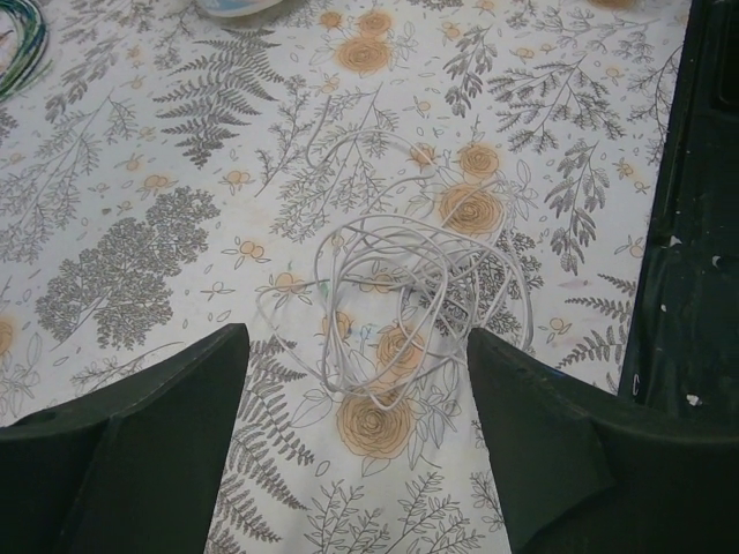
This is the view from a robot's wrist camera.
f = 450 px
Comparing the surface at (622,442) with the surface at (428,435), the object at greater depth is the surface at (428,435).
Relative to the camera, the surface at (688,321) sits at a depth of 25.6 cm.
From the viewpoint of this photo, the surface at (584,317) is 25.8 cm away.
